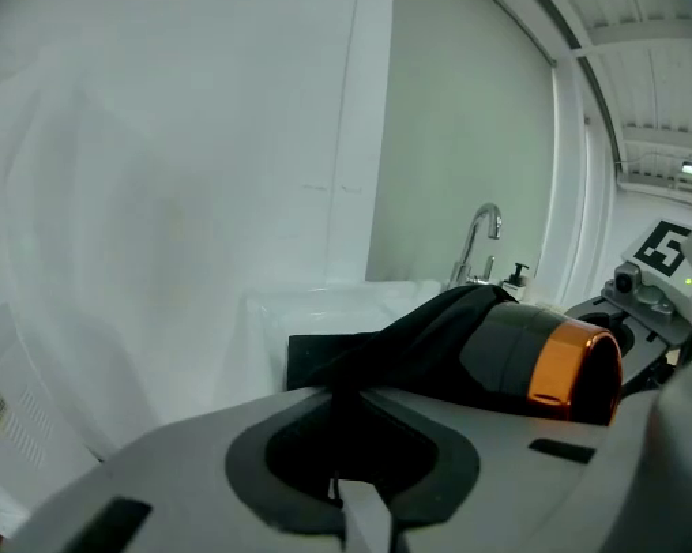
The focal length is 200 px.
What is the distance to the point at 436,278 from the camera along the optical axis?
731 millimetres

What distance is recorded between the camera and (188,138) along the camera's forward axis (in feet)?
0.85

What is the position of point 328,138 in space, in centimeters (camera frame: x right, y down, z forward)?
(-3.1, -25.8, 34.2)

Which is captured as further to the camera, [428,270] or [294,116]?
[428,270]

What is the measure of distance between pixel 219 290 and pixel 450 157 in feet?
2.60

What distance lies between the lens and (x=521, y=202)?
85.3cm

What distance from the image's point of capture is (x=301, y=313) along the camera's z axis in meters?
0.40

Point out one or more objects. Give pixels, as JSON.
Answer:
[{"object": "black fabric", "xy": [378, 353]}]

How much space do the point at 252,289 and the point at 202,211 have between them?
0.17 meters

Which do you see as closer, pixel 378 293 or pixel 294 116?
pixel 294 116

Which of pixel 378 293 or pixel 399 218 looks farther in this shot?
pixel 399 218

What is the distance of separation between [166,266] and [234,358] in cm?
23.4

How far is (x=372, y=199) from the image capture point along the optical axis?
40.6 centimetres

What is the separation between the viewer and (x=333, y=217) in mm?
387

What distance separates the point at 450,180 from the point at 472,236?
298mm

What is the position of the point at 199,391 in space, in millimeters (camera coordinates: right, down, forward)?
(-347, 271, 385)

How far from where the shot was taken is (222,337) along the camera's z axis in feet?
1.22

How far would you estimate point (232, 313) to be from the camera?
36.8cm
